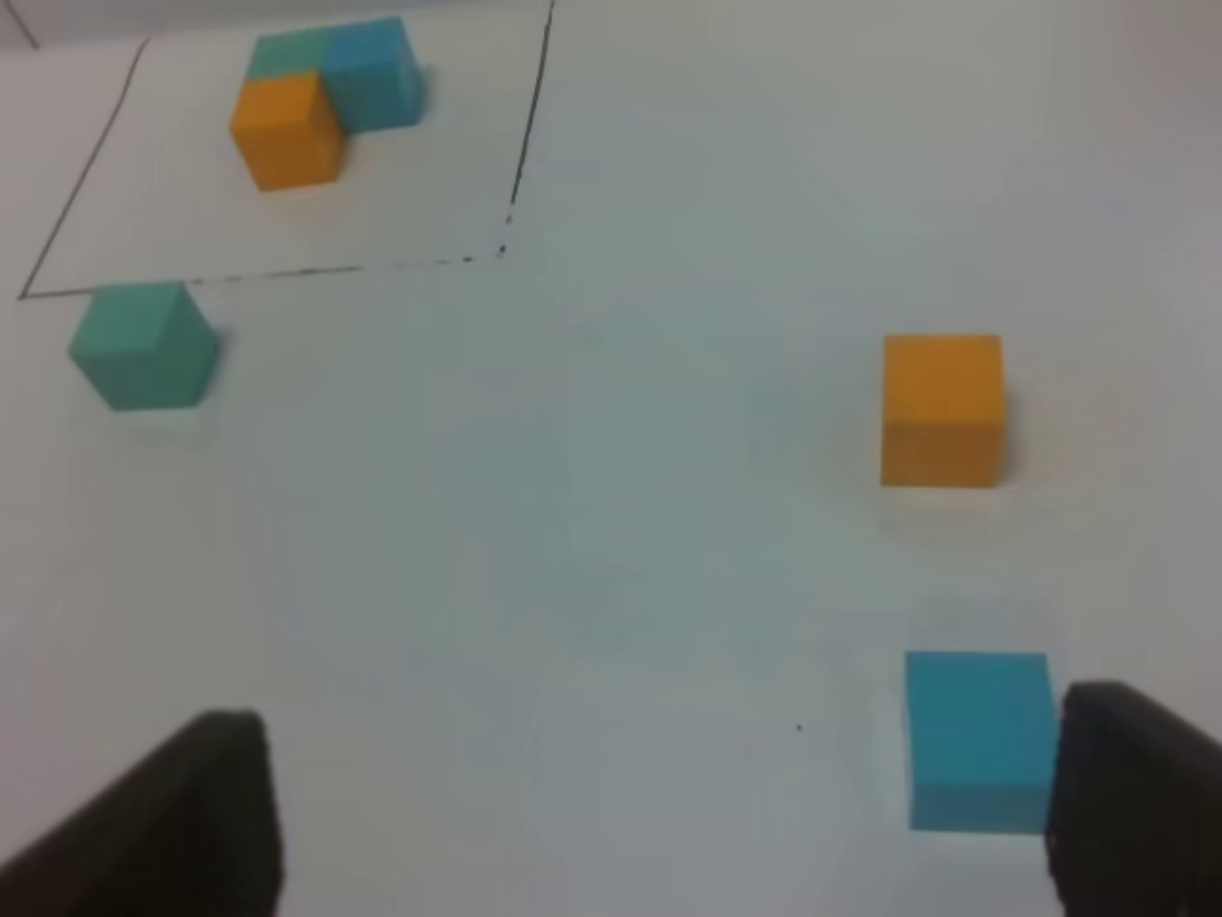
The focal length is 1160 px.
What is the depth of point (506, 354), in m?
0.468
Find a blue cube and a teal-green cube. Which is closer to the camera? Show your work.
Blue cube: at (982, 707), depth ≈ 32.0 cm
Teal-green cube: at (146, 344), depth ≈ 44.8 cm
Depths: 32.0 < 44.8
Closer: blue cube
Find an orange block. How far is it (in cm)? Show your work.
Location: (944, 386)
Endpoints: (944, 337), (944, 486)
Size in the image = 486 - 337 = 149 px
Physical size ≈ 5.0 cm
Distance = focal length × physical size / size in the image = 1160 × 5.0 / 149 = 38.9 cm
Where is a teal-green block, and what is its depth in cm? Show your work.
Location: (291, 52)
Endpoints: (252, 58), (326, 49)
Size in the image = √((326 - 252)² + (58 - 49)²) = 75 px
Physical size ≈ 3.5 cm
Distance = focal length × physical size / size in the image = 1160 × 3.5 / 75 = 54.1 cm
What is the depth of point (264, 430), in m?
0.461
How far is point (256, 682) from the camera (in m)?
0.391
